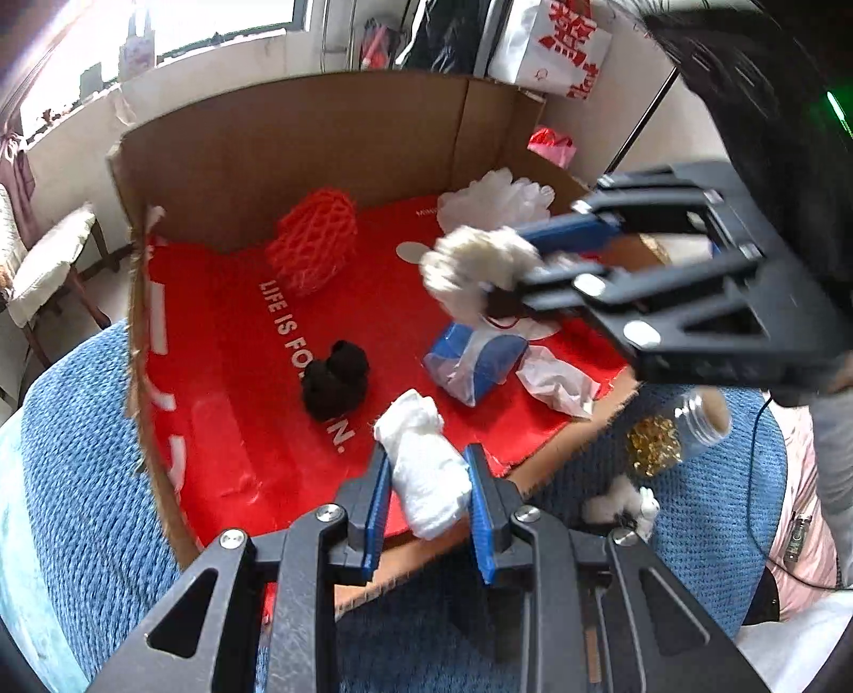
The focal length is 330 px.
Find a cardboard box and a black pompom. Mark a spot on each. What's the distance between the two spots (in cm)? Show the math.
Cardboard box: at (299, 143), depth: about 18.8 cm
Black pompom: at (335, 378), depth: about 15.9 cm
Offset across the image: about 18.0 cm
Depth offset = 18.8 - 15.9 = 2.9 cm
Total distance = sqrt(offset across the image^2 + depth offset^2) = sqrt(18.0^2 + 2.9^2) = 18.2 cm
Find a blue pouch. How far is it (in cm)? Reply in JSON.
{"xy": [474, 363], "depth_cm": 18.4}
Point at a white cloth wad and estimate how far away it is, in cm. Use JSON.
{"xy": [426, 469], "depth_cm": 10.6}
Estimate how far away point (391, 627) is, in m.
0.12
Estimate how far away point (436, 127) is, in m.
0.24
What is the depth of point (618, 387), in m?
0.20
